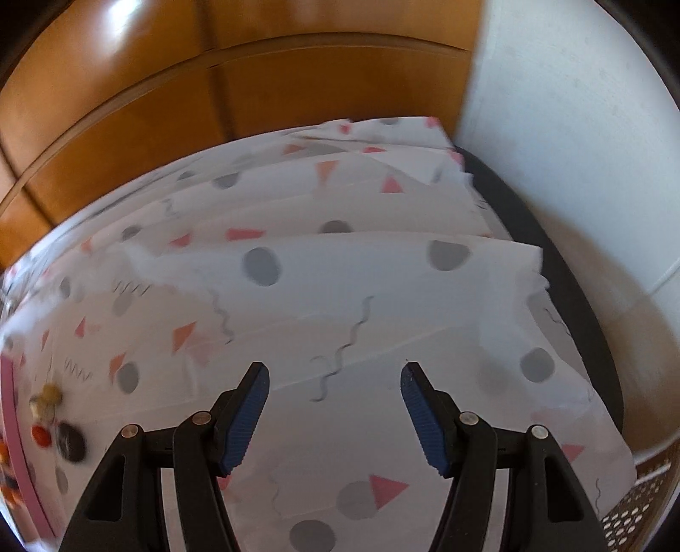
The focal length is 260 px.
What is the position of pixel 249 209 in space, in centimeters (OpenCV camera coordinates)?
(-8.5, -8.8, 24.2)

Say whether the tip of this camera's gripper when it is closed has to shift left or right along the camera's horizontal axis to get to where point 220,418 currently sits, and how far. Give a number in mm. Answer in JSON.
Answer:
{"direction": "left", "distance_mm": 38}

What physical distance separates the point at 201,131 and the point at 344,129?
194 millimetres

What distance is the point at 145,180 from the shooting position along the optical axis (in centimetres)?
27.6

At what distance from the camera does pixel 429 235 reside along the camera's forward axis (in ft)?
0.56

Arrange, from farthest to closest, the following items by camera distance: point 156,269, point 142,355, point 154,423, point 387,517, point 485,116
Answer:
point 485,116, point 156,269, point 142,355, point 154,423, point 387,517

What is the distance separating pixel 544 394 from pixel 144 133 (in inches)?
20.58

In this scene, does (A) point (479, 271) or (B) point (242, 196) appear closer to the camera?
(A) point (479, 271)

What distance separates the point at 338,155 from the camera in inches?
9.94

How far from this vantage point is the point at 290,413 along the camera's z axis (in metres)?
0.16

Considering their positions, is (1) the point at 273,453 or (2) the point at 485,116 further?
(2) the point at 485,116

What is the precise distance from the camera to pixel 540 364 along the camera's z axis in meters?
0.14

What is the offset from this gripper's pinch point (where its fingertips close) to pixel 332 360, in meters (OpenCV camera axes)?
(-0.002, 0.008, 0.049)

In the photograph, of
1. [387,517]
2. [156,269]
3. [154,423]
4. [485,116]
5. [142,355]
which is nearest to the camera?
[387,517]

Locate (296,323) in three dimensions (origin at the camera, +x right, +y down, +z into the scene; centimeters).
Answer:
(-2.8, 2.0, 19.3)

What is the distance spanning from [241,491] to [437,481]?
13.5 centimetres

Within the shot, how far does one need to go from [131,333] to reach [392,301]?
23.5cm

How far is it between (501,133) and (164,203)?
476mm

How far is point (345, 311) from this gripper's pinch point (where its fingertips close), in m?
0.07

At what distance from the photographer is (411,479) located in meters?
0.14

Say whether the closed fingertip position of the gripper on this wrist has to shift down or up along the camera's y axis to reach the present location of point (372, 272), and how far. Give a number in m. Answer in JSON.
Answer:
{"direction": "up", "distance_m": 0.053}

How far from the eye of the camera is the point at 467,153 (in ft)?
1.16

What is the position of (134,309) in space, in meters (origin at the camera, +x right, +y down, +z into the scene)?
(-0.199, 0.012, 0.204)

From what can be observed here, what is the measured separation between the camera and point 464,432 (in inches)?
2.59

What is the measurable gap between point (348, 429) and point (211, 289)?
156mm

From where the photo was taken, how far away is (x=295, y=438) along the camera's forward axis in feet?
0.51

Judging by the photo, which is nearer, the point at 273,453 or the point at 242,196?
the point at 273,453
